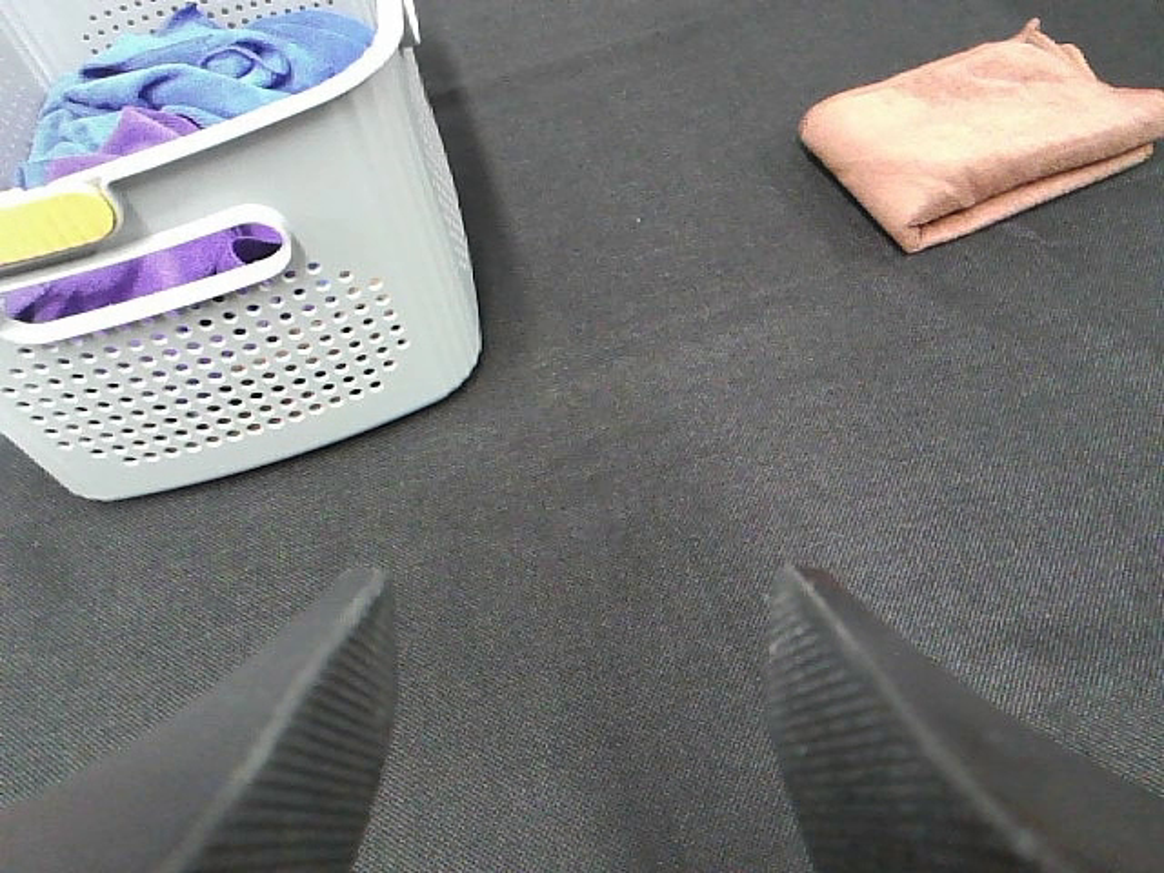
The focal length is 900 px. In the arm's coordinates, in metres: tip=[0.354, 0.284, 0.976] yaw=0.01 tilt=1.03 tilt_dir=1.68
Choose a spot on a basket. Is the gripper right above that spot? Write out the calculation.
Basket: at (273, 344)
Where the gripper would land: below the picture
Gap right in the picture ≈ -0.161 m
Gap up in the picture ≈ 0.215 m
Picture right, in the arm's axes = (cos(yaw), sin(yaw)) = (cos(0.01), sin(0.01)) = (1.000, 0.010)
Picture up, in the arm's axes = (-sin(yaw), cos(yaw)) = (-0.010, 1.000)
Move = gap right × picture right + gap up × picture up = -0.161 × (1.000, 0.010) + 0.215 × (-0.010, 1.000) = (-0.163, 0.213) m
New position = tip + move = (0.354, 0.284) + (-0.163, 0.213) = (0.191, 0.497) m
Length of the move = √((-0.163)² + 0.213²) = 0.268 m
Lined up (within 0.02 m)? 0.268 ≥ 0.02, so no
